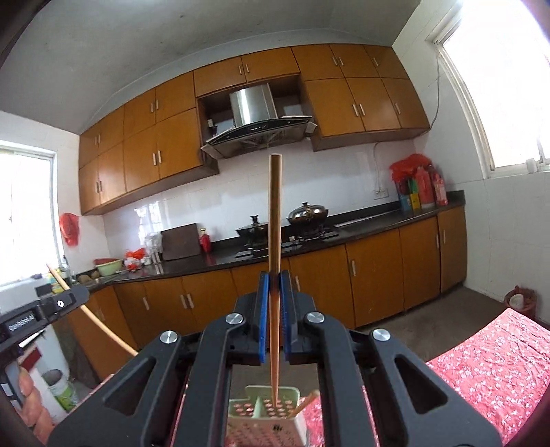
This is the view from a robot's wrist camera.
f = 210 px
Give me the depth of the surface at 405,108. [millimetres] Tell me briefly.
In camera coordinates, the surface at 405,108 has a depth of 1423 millimetres.

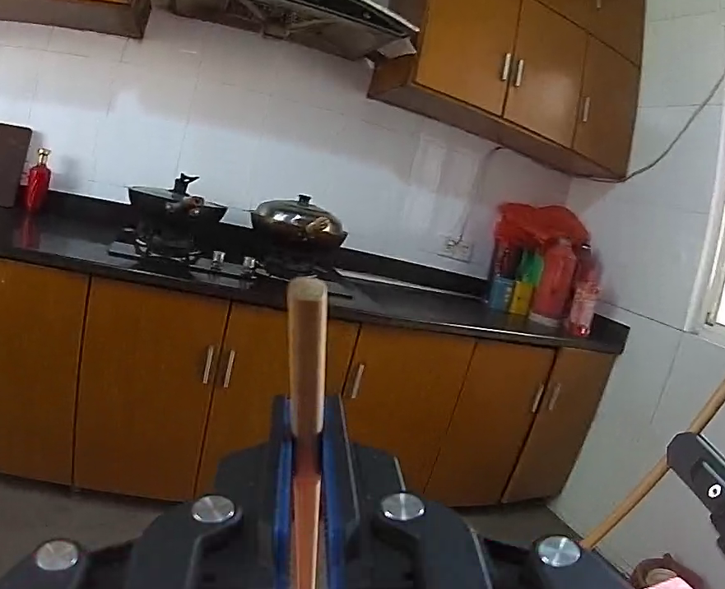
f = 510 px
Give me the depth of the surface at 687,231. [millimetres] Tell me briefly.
In camera coordinates, the surface at 687,231 has a depth of 1684 millimetres.

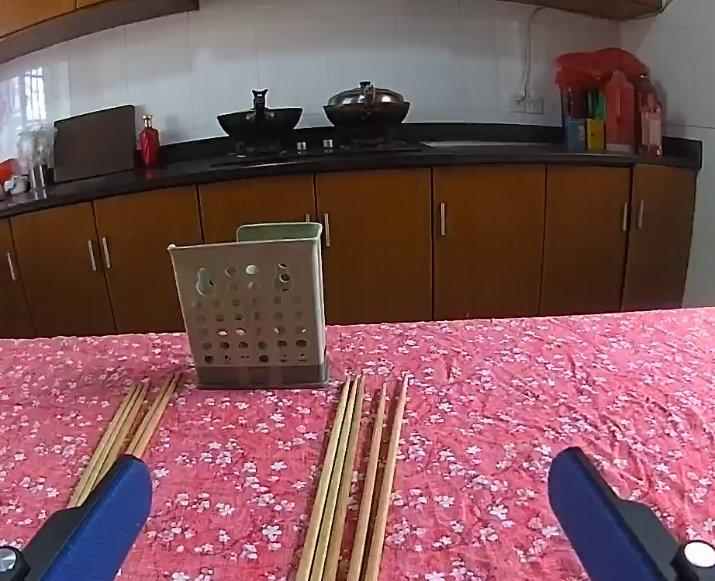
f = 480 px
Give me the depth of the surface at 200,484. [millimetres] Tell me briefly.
In camera coordinates, the surface at 200,484 has a depth of 313 millimetres.

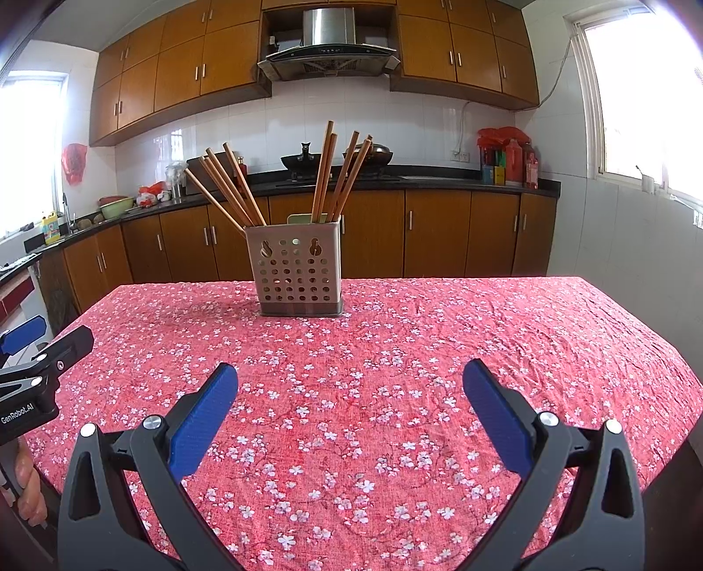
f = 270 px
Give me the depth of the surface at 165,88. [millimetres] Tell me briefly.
In camera coordinates, the surface at 165,88 has a depth of 1174 millimetres.

